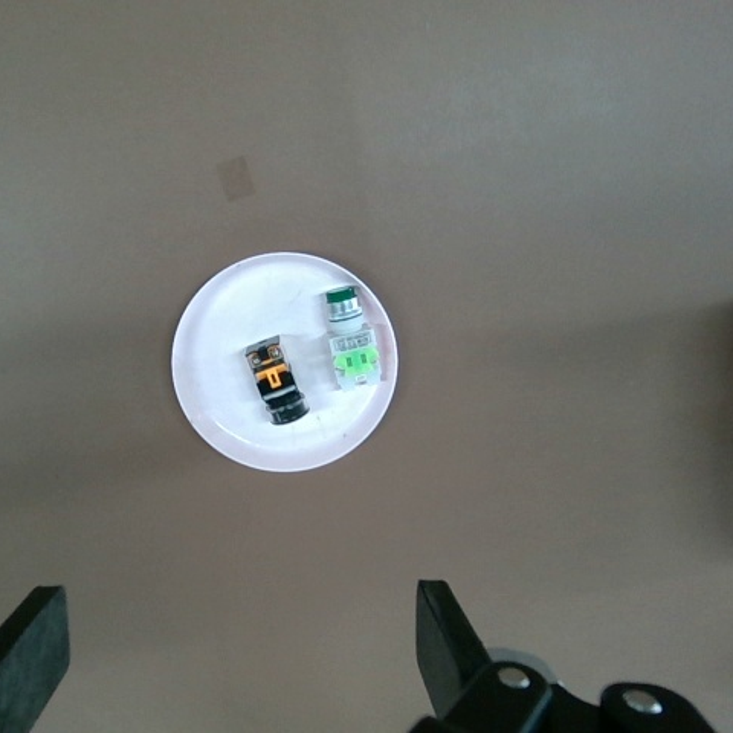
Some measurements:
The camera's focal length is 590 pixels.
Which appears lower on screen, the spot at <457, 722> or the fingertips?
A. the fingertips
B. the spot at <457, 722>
B. the spot at <457, 722>
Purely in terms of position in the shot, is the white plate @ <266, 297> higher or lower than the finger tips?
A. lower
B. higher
B. higher
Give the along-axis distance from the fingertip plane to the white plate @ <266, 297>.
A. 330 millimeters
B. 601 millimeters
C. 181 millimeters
A. 330 millimeters
